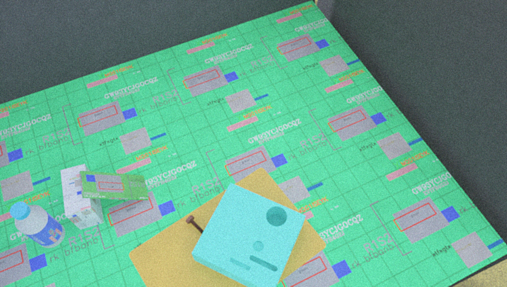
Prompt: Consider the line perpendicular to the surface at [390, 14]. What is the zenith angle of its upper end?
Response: 90°.

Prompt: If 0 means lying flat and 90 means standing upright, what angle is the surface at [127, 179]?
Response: 40°.

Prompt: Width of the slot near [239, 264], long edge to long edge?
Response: 0.8 centimetres.

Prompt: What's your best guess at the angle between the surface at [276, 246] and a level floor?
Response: 0°.

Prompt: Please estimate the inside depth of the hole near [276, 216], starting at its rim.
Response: 4.4 centimetres.

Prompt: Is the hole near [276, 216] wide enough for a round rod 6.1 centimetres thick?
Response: No.

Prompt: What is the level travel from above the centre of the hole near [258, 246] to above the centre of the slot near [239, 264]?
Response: 4.9 centimetres.

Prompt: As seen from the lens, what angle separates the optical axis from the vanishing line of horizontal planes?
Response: 59°.

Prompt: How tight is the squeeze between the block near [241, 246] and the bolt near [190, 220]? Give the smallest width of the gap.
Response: 0.8 centimetres.

